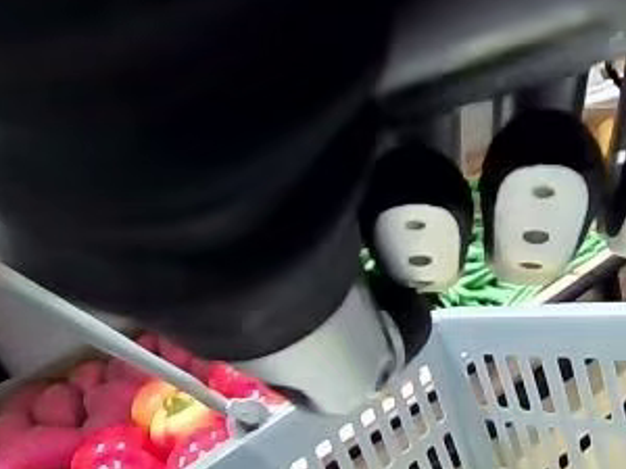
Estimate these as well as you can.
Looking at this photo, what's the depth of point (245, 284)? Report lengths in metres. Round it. Around 0.08 m
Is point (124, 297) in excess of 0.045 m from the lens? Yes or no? Yes
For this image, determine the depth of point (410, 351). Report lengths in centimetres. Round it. Around 12 cm
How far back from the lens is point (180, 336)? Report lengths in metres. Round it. Around 0.08 m
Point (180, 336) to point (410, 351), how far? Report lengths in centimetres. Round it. Around 5 cm
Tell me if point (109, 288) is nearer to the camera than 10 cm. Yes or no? Yes
